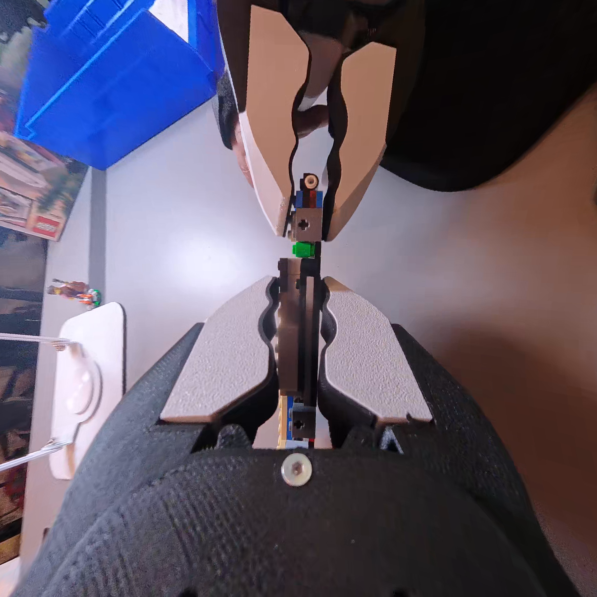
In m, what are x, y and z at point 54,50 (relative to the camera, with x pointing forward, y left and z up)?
(0.409, 0.398, 0.405)

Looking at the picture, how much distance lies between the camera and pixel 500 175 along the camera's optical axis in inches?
7.10

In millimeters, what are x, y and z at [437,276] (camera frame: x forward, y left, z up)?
(188, -104, 16)

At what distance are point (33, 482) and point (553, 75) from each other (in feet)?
2.43

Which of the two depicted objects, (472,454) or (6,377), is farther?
(6,377)

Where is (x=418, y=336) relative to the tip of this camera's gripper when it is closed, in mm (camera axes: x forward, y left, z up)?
(43, -90, -38)

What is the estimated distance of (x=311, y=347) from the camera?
4.58 inches

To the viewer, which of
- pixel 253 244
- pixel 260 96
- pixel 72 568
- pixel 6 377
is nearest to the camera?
pixel 72 568

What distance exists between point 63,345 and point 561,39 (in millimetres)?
592

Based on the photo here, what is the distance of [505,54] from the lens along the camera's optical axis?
0.17 m

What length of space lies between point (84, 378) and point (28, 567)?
28.2cm

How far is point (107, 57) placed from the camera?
10.72 inches

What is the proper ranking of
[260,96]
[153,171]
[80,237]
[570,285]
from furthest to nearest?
[80,237], [153,171], [570,285], [260,96]

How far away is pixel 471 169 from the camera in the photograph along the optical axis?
0.18 metres

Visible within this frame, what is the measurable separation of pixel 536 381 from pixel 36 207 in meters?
0.69

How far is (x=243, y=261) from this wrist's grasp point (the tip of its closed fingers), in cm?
14.3

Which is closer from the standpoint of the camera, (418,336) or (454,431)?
(454,431)

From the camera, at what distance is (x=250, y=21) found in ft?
0.34

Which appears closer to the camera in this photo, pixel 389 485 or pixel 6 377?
pixel 389 485

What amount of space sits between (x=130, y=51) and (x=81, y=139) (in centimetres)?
17.2

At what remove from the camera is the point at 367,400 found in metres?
0.07

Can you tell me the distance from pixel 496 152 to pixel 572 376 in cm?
15.0

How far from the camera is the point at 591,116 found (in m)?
0.16

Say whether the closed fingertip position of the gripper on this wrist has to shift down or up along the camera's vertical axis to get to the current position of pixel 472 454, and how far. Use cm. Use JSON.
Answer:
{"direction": "down", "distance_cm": 4.4}

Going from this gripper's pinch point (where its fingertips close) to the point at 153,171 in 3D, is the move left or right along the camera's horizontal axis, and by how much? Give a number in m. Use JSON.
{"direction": "left", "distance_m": 0.214}

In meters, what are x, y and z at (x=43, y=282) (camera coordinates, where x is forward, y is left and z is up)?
(1.883, 1.915, 0.123)

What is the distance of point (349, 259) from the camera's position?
8.65 inches
